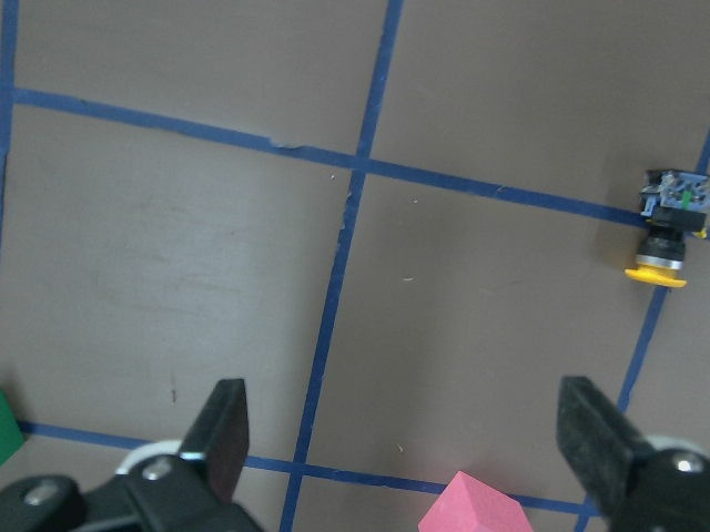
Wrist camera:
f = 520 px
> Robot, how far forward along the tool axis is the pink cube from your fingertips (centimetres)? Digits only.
18.0
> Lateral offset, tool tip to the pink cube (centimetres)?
6.0 to the right
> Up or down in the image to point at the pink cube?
down
